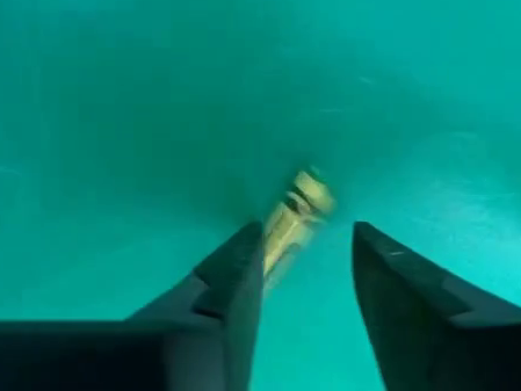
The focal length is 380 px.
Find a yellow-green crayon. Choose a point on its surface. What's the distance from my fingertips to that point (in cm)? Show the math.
Where the fingertips would meet: at (317, 244), depth ~ 10.9 cm
Yellow-green crayon: at (296, 210), depth ~ 11.7 cm
Ahead = object depth - fingertip depth = 11.7 - 10.9 = 0.8 cm
Right of the fingertips ~ -0.6 cm
Down from the fingertips ~ -0.9 cm
Distance = sqrt(ahead**2 + right**2 + down**2) = sqrt(0.8**2 + (-0.6)**2 + (-0.9)**2) = 1.3 cm
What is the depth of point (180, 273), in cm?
12.0
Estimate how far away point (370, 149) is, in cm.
11.3
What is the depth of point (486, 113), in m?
0.113
